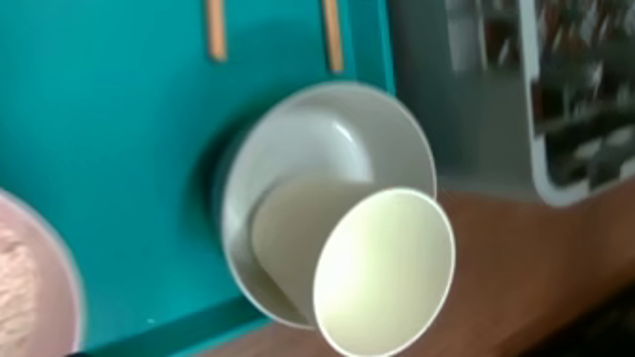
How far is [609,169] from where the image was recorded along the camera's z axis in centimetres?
32.6

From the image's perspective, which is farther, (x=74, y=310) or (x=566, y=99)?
(x=566, y=99)

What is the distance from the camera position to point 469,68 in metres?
0.309

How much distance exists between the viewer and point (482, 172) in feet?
1.054

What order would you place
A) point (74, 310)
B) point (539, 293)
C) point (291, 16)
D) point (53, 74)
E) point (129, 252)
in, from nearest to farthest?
point (74, 310) < point (53, 74) < point (129, 252) < point (291, 16) < point (539, 293)

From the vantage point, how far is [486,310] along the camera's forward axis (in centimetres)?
42.7

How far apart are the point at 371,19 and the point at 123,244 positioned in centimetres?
17.2

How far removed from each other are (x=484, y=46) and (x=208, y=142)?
0.145m

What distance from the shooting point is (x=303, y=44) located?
32.7 centimetres

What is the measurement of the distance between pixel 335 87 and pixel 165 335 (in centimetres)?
14.5

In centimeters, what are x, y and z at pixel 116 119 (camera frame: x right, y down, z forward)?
(-8.9, -2.7, 28.9)

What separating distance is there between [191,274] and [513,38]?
19.5 centimetres

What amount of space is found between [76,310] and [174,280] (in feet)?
0.229

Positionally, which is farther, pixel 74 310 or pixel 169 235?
pixel 169 235

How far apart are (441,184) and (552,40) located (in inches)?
5.58

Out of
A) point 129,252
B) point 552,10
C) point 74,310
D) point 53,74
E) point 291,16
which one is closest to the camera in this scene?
point 74,310

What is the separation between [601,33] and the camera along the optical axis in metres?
0.423

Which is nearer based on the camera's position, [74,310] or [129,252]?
[74,310]

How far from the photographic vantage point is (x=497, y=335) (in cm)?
43.7

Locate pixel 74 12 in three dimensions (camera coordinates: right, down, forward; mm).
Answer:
(-102, -71, 274)

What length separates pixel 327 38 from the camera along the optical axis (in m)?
0.332

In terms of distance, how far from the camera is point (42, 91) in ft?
0.898

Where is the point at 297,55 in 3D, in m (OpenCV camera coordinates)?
(-0.009, -0.065, 0.326)
